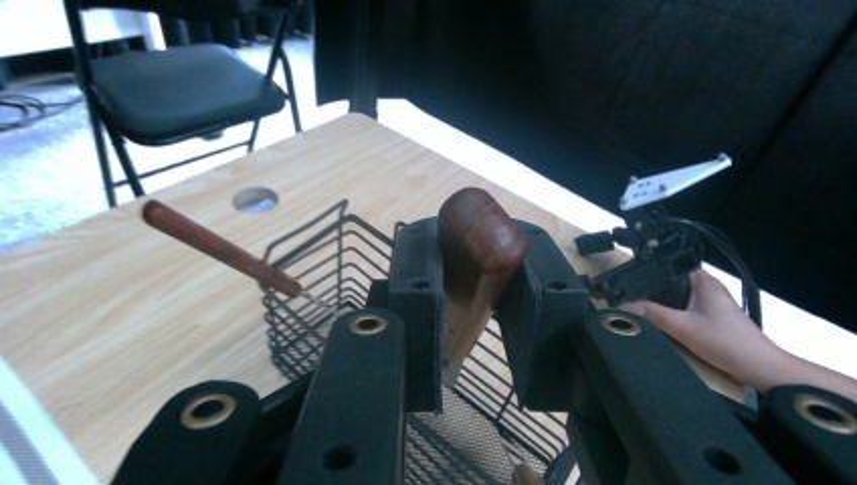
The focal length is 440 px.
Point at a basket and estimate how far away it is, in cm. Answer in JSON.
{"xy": [467, 445], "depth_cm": 32.5}
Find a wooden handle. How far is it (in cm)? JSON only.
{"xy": [162, 217], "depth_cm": 20.3}
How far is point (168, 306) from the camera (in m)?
0.378
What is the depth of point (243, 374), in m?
0.343
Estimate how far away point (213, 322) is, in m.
0.373
